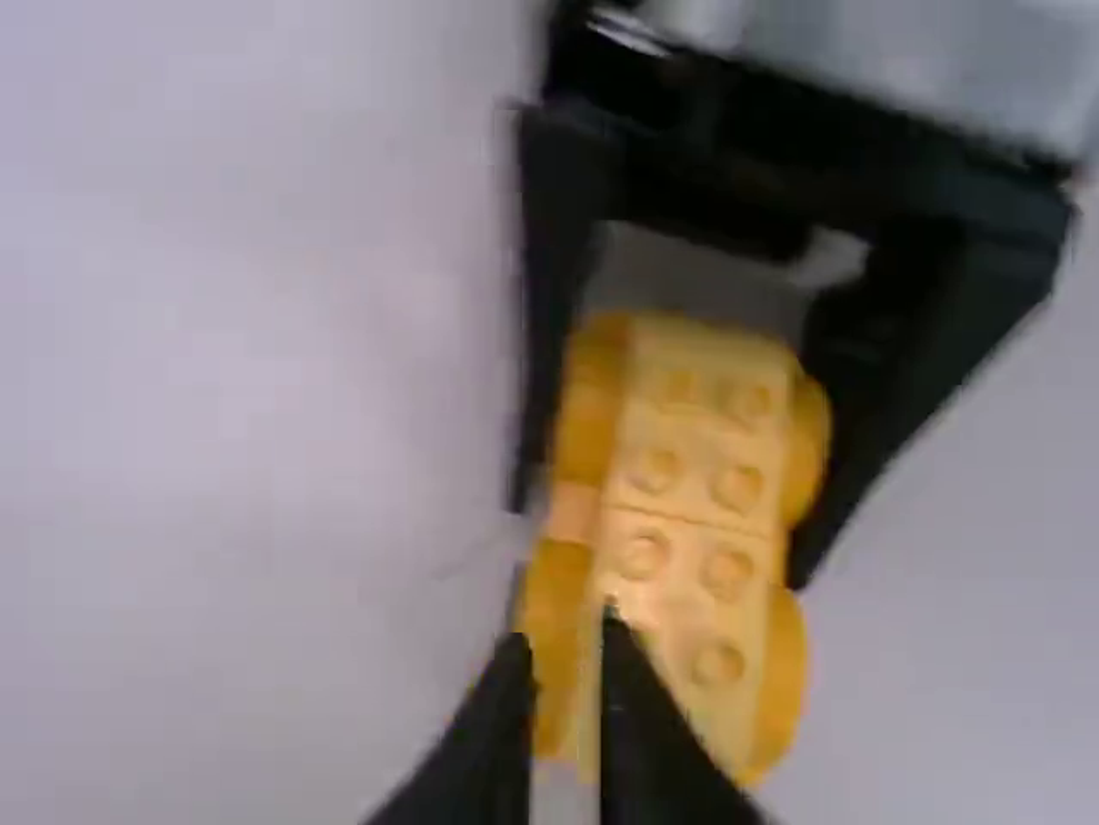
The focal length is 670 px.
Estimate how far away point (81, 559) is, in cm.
15.7
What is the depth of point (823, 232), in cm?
19.1
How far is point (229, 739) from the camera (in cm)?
14.7
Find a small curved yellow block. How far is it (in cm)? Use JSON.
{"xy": [692, 439], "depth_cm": 12.8}
